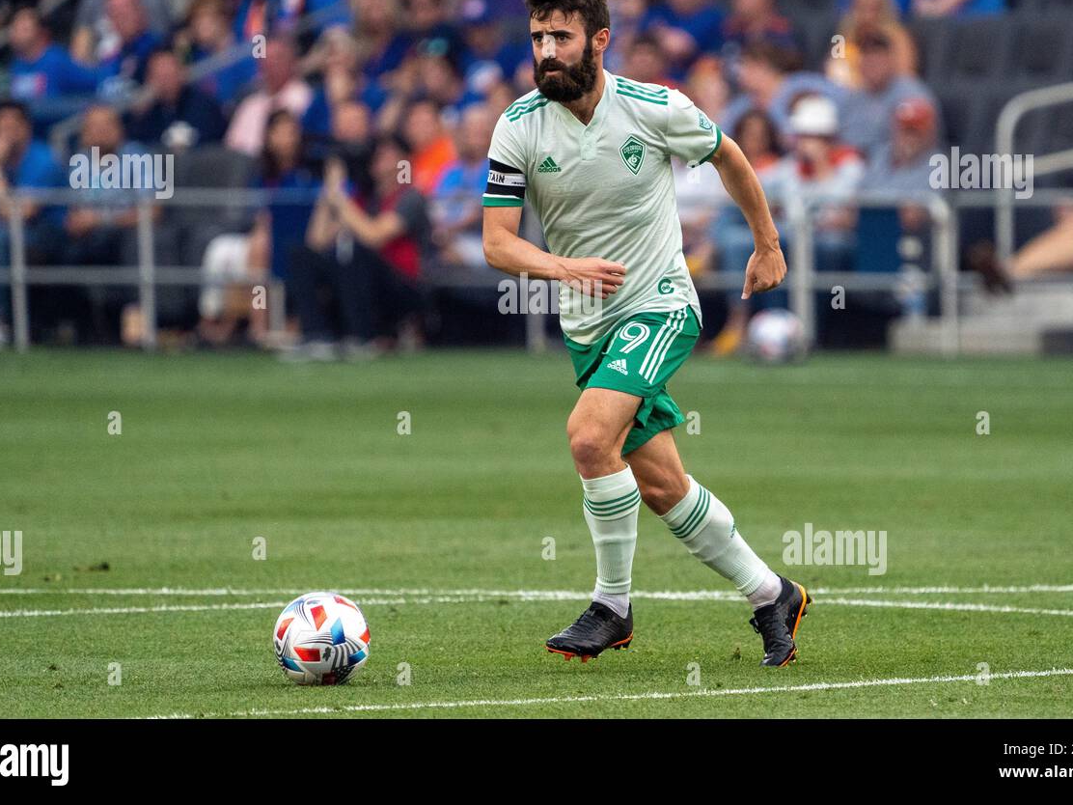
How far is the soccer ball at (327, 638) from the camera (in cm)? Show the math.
Edges: (272, 638), (370, 638)
Actual size: about 31.0 cm
Apparent size = 370 - 272 = 98 px
Focal length: about 2460 px
Depth = focal length * actual size / apparent size = 2460 * 31.0 / 98 = 778.2 cm
